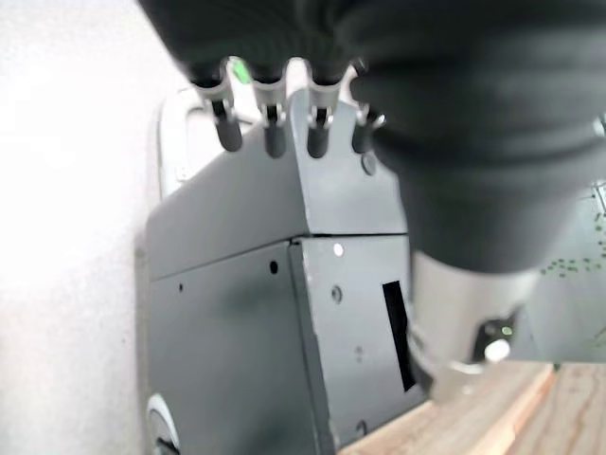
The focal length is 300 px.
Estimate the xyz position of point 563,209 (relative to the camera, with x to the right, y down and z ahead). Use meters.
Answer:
(0.053, -0.007, 0.062)

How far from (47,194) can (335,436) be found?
0.548m

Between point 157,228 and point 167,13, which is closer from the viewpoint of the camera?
point 167,13

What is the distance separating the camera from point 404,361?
0.853 ft

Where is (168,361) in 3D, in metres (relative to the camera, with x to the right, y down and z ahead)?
(-0.179, 0.147, 0.378)

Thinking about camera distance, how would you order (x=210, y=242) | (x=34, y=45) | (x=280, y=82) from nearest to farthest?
(x=280, y=82) < (x=210, y=242) < (x=34, y=45)

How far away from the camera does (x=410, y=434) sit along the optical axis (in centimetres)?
19.0

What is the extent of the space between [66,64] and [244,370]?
2.145ft

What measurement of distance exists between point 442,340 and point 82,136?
2.142 feet

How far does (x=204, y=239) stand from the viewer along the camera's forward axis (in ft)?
1.053

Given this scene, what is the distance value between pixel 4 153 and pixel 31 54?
20.2 centimetres

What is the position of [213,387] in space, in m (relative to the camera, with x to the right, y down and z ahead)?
(-0.093, 0.137, 0.289)

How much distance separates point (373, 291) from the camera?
0.245m

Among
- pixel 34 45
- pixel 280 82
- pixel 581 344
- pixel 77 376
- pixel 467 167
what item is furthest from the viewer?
pixel 581 344

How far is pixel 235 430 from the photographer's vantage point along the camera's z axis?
0.843ft

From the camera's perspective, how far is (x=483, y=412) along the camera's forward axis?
0.712ft

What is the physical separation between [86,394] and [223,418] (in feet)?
0.953

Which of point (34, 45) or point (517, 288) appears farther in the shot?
point (34, 45)

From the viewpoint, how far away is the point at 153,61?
655mm

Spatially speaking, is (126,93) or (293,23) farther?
(126,93)

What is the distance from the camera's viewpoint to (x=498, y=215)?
0.062 m

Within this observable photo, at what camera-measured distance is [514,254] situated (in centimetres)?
6.7

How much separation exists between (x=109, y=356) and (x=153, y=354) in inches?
3.91
